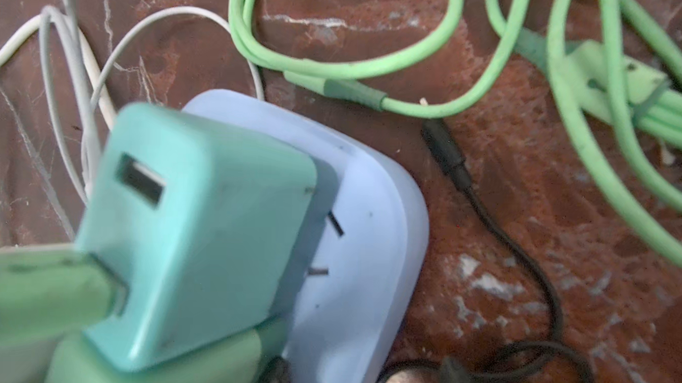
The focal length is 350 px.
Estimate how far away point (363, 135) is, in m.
0.128
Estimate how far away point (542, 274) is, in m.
0.099
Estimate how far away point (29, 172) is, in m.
0.230
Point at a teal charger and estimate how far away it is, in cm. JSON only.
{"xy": [212, 202], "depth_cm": 5.8}
